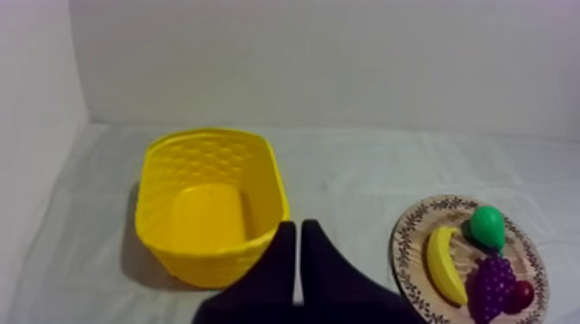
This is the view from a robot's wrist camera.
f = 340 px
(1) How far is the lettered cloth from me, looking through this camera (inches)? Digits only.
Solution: Lettered cloth not visible
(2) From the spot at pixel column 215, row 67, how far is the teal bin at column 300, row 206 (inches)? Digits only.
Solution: Not in view
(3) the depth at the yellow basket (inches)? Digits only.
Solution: 13.9
